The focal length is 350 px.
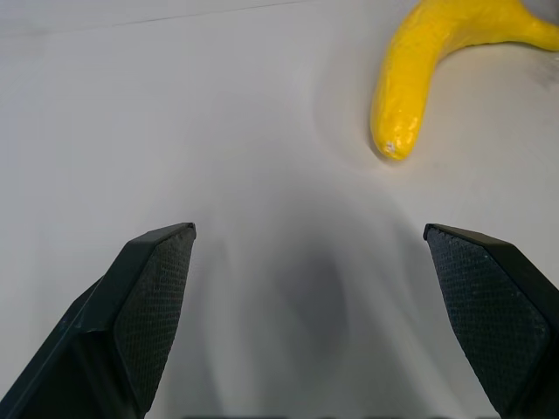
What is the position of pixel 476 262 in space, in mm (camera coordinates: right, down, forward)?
(44, 11, 76)

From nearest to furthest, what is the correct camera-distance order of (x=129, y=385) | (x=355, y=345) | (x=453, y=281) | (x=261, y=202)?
(x=129, y=385)
(x=453, y=281)
(x=355, y=345)
(x=261, y=202)

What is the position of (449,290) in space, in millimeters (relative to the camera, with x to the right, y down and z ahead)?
(44, 20, 89)

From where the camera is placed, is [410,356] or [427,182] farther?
[427,182]

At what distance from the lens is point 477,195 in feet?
0.468

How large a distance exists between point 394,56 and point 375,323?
123mm

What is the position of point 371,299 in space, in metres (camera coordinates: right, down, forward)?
(0.032, 0.030, 0.118)

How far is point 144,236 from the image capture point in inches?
3.24

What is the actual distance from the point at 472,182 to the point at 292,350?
0.103 metres

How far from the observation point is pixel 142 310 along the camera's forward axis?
6.7cm

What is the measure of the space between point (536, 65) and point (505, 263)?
181 mm

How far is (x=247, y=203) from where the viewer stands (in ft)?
0.476

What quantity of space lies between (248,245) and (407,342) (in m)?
0.064

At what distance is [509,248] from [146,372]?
0.080 meters

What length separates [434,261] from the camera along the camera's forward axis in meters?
0.098

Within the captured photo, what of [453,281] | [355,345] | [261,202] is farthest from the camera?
[261,202]

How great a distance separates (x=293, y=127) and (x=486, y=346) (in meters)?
0.130

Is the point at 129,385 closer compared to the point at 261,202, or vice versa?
the point at 129,385

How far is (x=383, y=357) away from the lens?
10.8cm

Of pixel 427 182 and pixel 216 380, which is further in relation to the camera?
pixel 427 182

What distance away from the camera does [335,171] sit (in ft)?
0.500

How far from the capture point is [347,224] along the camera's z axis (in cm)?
13.6

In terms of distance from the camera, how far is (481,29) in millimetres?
181
